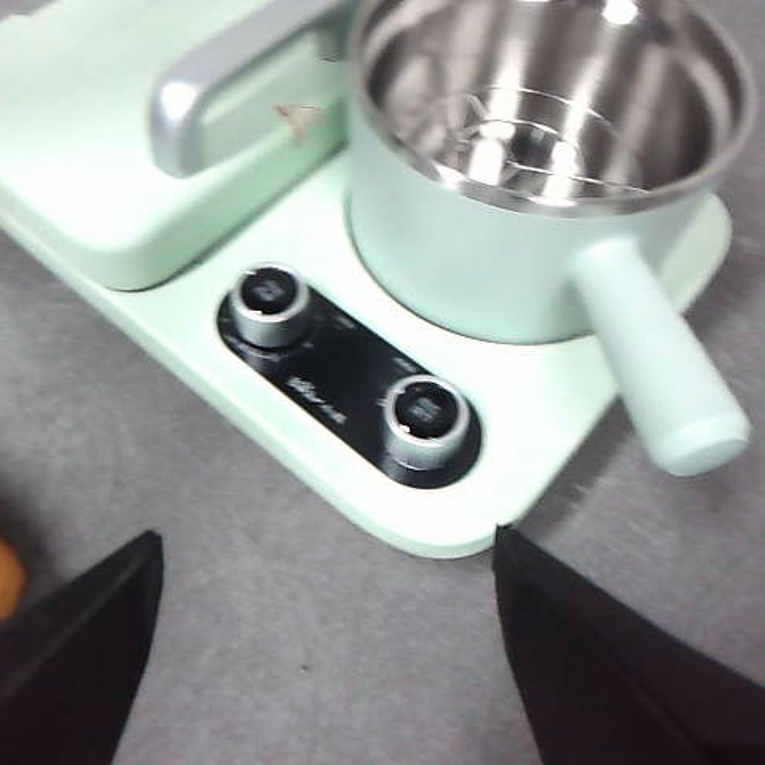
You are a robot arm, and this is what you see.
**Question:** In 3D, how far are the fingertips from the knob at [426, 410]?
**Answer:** 16.5 centimeters.

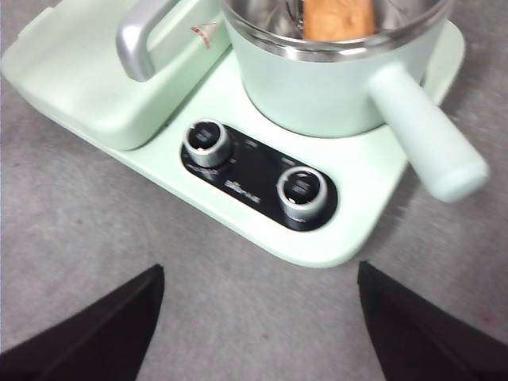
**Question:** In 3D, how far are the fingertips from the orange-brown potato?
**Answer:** 18.5 centimeters.

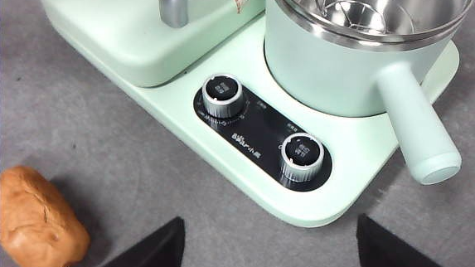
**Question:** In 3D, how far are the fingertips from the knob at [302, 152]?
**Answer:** 16.3 centimeters.

